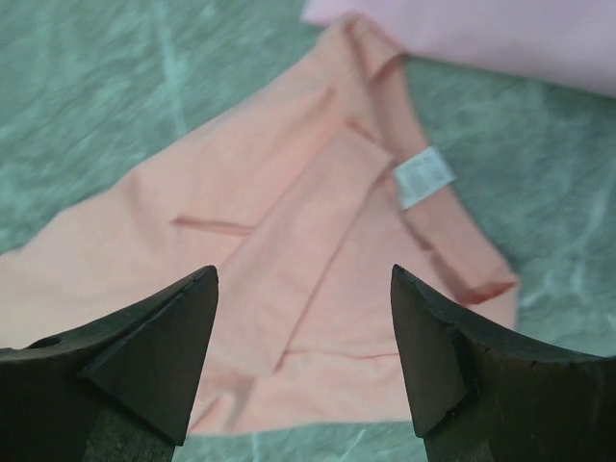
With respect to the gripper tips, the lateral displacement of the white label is 2.8 inches right.
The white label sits 9.2 inches from the camera.
